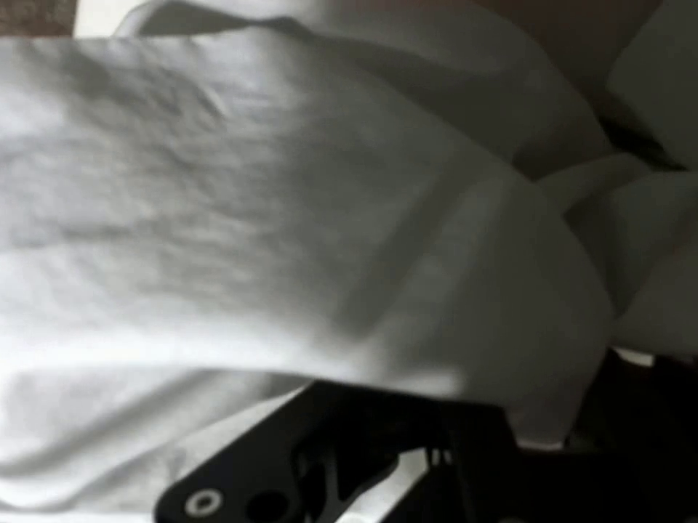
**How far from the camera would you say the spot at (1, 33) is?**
approx. 910 millimetres

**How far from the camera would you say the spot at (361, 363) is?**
approx. 103 millimetres

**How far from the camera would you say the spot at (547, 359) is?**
approx. 105 millimetres

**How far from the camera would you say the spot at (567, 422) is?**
approx. 110 millimetres

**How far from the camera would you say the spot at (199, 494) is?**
approx. 86 millimetres

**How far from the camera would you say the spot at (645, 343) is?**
approx. 119 millimetres

